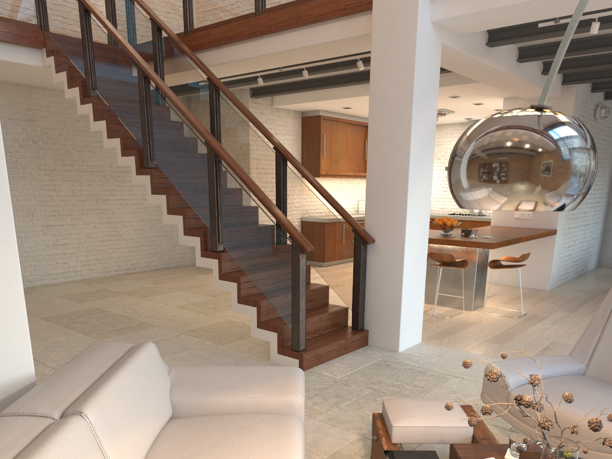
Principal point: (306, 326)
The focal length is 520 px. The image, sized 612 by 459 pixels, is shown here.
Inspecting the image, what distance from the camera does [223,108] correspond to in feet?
18.8

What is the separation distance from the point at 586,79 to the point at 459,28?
358 cm

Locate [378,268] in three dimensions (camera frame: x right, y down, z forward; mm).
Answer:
(681, -554, 4926)

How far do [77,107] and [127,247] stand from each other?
3.37m

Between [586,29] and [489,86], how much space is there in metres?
2.36

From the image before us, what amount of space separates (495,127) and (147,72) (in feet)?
15.7

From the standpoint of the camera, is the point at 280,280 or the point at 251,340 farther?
the point at 251,340

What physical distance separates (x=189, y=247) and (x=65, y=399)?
8.33 meters

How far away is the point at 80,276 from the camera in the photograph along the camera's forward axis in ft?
27.8

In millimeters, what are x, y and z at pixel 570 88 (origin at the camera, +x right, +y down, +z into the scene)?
(3676, -3315, 7243)

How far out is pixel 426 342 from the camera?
5299 mm

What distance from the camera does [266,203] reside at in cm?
434

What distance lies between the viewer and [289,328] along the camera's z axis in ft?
15.1

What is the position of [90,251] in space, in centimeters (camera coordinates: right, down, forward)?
(-353, -123, 853)

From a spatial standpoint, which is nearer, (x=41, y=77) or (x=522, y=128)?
(x=522, y=128)

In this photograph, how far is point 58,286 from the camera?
795 centimetres

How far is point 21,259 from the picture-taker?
25.4ft

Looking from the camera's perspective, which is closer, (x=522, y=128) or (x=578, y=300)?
(x=522, y=128)

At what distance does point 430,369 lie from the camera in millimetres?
4530

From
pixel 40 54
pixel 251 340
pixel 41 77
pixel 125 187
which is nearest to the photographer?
pixel 251 340

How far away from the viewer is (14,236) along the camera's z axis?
7.15 feet

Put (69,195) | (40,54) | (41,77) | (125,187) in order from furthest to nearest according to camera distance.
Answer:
(125,187)
(69,195)
(41,77)
(40,54)

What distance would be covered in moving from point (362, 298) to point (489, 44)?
2.85m
